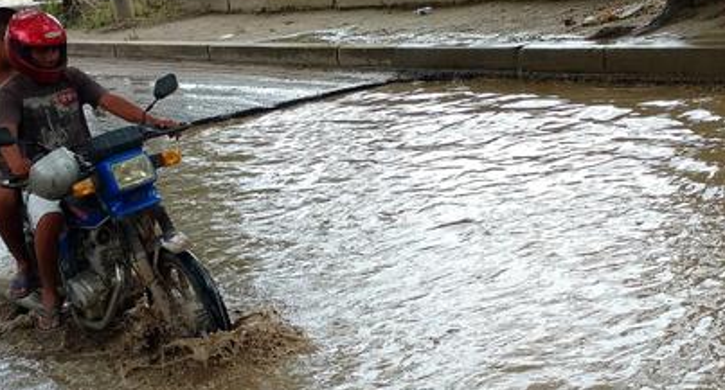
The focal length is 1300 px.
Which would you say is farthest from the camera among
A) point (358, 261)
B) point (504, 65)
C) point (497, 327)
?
point (504, 65)

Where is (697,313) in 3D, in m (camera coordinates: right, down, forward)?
(1.24, 0.44, 4.76)

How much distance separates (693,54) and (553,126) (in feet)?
4.43

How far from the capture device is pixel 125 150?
16.6 feet

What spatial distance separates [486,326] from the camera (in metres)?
5.03

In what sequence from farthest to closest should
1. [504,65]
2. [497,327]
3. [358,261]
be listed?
1. [504,65]
2. [358,261]
3. [497,327]

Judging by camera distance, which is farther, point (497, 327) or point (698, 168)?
point (698, 168)

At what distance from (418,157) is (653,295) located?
3256 millimetres

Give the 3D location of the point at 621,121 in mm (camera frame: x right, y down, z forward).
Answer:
(1628, -463, 8063)

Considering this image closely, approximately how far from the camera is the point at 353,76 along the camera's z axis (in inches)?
466

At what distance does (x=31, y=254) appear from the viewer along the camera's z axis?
6.13 m

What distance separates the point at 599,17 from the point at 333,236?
5168 mm

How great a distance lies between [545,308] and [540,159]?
2461mm

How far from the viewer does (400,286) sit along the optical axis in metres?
5.71

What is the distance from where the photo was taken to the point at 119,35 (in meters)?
18.4

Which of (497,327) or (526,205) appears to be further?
(526,205)

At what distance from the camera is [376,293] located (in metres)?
5.69

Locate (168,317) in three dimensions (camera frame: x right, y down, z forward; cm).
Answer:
(-77, 49, 528)

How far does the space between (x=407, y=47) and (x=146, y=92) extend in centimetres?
293

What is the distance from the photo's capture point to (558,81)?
9.80 meters

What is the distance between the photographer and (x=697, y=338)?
14.9ft

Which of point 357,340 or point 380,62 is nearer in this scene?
point 357,340

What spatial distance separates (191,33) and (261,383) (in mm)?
12436
